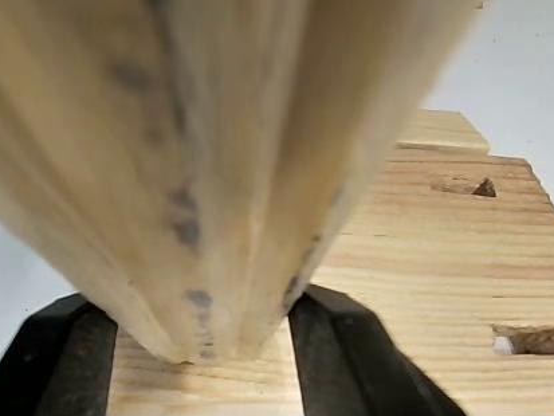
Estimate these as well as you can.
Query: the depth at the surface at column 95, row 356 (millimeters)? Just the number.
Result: 72
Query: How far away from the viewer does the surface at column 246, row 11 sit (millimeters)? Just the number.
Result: 42
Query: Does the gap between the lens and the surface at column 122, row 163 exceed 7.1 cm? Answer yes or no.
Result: No
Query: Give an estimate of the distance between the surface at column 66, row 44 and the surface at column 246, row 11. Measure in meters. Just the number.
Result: 0.018
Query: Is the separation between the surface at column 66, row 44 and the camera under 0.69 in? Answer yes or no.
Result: No
